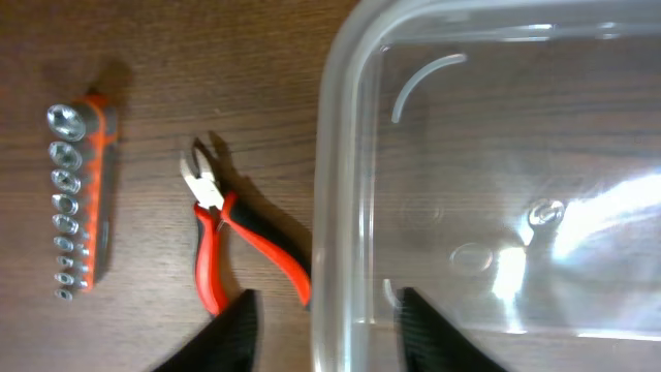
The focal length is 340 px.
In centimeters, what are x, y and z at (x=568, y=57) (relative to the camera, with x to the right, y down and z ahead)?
(9.8, -5.3, 13.7)

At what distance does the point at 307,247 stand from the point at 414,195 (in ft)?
0.213

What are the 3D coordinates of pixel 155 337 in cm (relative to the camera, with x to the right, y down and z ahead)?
(-12.1, 10.3, 22.8)

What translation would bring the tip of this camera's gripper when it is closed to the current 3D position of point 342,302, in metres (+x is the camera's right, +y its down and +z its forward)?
(0.007, 0.035, 0.105)

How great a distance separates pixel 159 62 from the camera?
0.497 feet

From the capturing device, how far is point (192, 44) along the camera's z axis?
0.147 meters

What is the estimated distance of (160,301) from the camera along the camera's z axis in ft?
0.702

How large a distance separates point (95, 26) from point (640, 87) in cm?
23.6

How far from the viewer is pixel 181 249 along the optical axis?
195mm

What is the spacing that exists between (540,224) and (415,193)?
66 mm

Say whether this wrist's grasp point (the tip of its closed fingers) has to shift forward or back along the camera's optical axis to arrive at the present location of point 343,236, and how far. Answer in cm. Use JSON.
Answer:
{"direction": "forward", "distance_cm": 8.6}

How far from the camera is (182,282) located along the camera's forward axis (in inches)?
8.09

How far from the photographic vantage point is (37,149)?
17.6 cm

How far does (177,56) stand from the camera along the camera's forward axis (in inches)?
5.90

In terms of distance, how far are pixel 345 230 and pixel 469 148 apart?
74 millimetres

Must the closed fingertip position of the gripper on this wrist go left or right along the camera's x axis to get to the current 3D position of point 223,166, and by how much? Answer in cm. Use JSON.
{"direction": "left", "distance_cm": 5.4}

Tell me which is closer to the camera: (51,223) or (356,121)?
(356,121)

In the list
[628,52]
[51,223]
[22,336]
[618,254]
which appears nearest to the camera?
[628,52]

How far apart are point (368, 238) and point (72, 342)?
230 mm

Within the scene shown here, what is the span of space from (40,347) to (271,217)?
21.7 cm

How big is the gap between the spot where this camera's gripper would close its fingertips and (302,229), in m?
0.088

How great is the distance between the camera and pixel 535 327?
0.196 meters

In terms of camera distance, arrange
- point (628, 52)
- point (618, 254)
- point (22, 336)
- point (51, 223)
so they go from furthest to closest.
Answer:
point (22, 336)
point (51, 223)
point (618, 254)
point (628, 52)

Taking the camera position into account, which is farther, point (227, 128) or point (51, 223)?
point (51, 223)

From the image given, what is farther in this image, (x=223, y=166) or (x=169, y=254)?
(x=169, y=254)

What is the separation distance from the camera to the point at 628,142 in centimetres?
14.8

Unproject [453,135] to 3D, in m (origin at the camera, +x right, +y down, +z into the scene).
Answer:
(0.056, -0.023, 0.154)
